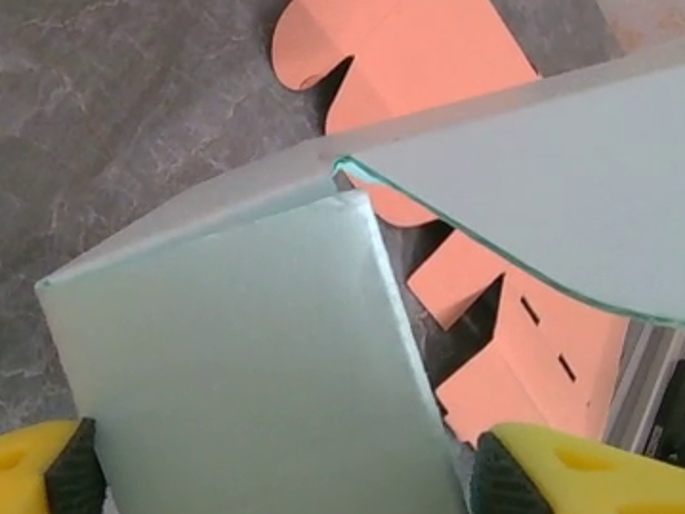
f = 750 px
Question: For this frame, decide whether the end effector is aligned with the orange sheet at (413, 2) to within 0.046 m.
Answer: no

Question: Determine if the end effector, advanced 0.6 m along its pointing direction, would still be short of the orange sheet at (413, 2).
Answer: no

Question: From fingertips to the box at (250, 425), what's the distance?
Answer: roughly 0.01 m

